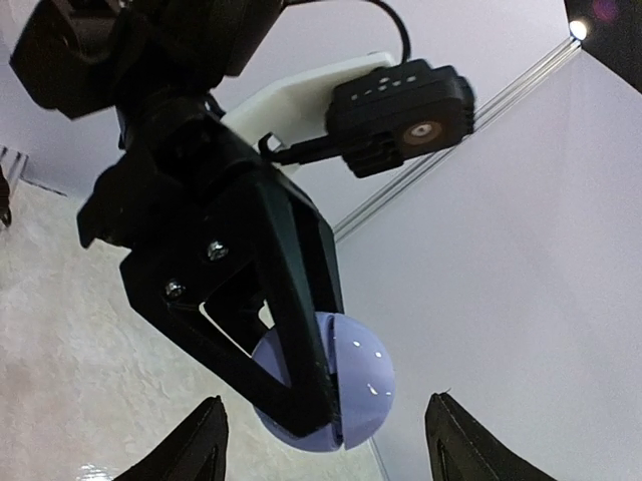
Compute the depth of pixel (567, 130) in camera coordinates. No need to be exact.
Roughly 58 cm
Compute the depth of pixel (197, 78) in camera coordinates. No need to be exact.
Roughly 15 cm
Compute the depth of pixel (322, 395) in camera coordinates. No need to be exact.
Roughly 9 cm
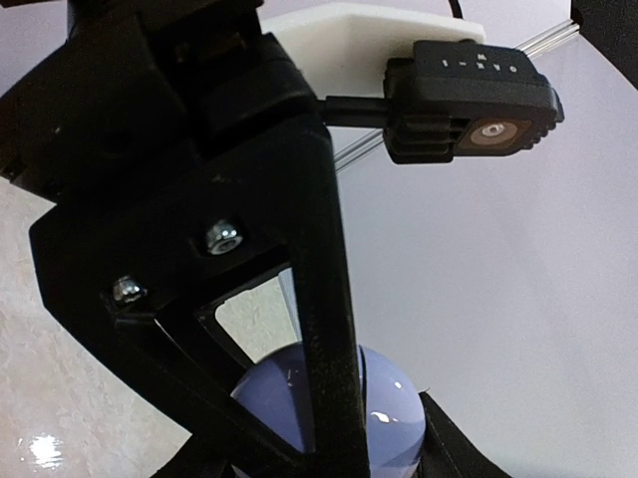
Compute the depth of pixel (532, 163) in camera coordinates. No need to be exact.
Roughly 57 cm
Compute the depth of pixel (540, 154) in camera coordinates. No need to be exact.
Roughly 57 cm
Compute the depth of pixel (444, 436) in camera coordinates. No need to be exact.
Roughly 7 cm
